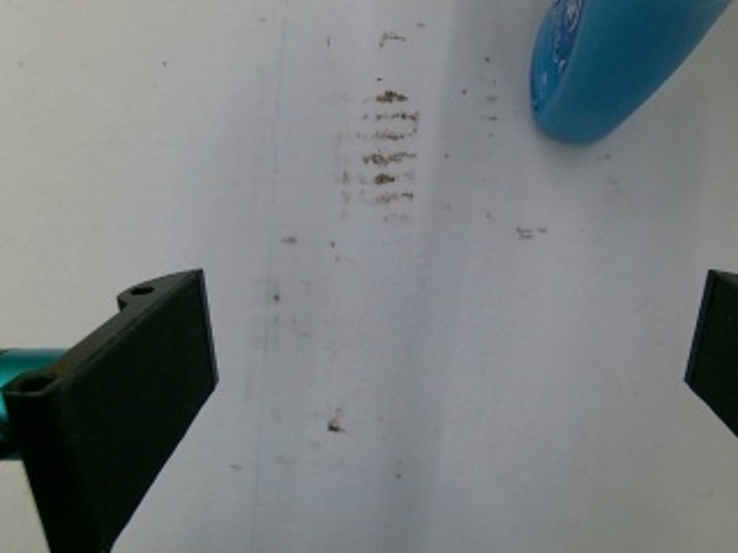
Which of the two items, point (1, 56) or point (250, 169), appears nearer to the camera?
point (250, 169)

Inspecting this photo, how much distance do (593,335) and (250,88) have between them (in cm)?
23.0

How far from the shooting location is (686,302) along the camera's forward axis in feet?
0.82

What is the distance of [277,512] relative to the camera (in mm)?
271

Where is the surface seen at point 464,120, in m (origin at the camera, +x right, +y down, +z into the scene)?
(0.052, -0.084, 0.267)

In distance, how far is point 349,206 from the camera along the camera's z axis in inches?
10.74

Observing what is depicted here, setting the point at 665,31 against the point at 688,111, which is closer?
the point at 665,31

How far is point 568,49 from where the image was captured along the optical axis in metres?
0.20

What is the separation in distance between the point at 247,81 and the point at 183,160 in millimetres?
56

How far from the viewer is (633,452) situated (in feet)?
0.82

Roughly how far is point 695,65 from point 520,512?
0.839 ft

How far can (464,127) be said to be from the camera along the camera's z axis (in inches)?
10.52

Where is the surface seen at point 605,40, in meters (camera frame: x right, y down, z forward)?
(0.085, -0.085, 0.172)

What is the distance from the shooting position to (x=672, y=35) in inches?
6.14

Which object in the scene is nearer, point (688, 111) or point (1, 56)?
point (688, 111)

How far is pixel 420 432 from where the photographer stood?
0.866 ft

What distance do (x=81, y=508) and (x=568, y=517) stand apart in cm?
25.5

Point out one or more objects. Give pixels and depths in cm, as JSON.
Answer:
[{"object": "blue bottle", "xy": [610, 63], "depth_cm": 18.0}]
